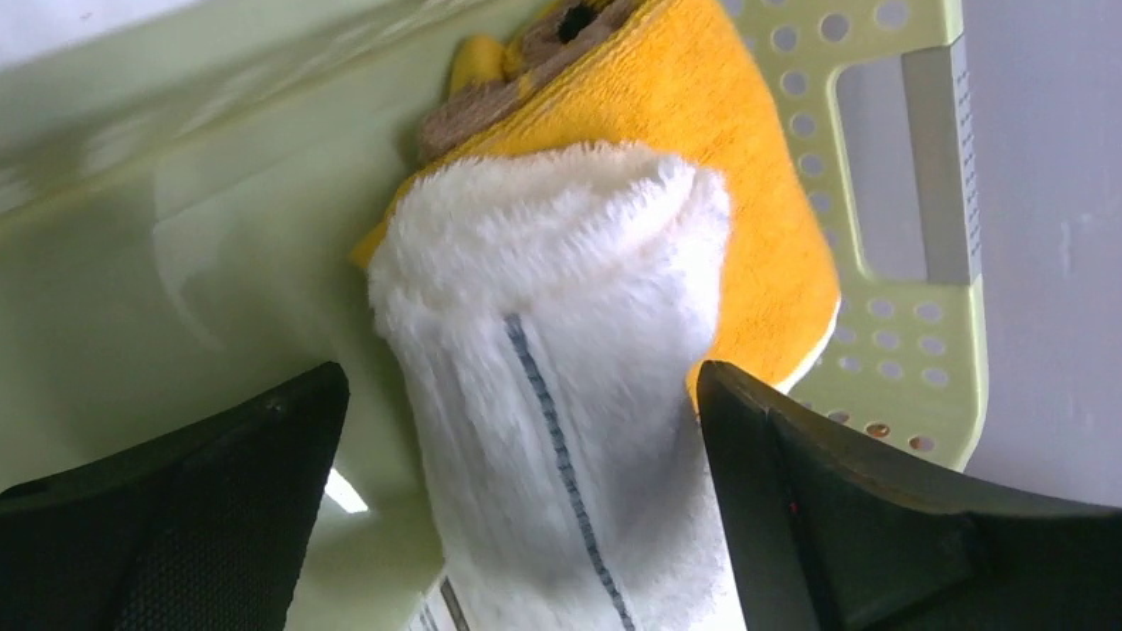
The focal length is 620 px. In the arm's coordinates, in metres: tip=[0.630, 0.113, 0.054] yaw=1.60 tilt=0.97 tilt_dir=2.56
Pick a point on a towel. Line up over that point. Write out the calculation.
Towel: at (546, 261)
Going straight down, the gripper lands at: (520, 374)
Error right in the picture ≈ -0.012 m (measured in the arm's xy plane; from this camera angle, the point appears right of the landing spot)
Error up in the picture ≈ 0.029 m
Picture right, in the arm's axes = (cos(yaw), sin(yaw)) = (cos(1.60), sin(1.60)) = (-0.029, 1.000)
Picture up, in the arm's axes = (-sin(yaw), cos(yaw)) = (-1.000, -0.029)
Move = error right × picture right + error up × picture up = -0.012 × (-0.029, 1.000) + 0.029 × (-1.000, -0.029) = (-0.029, -0.013) m
Target = tip + move = (0.630, 0.113) + (-0.029, -0.013) = (0.601, 0.100) m
Length of the move = √((-0.029)² + (-0.013)²) = 0.032 m
Lined up before moving (within 0.02 m)? 0.032 ≥ 0.02, so no
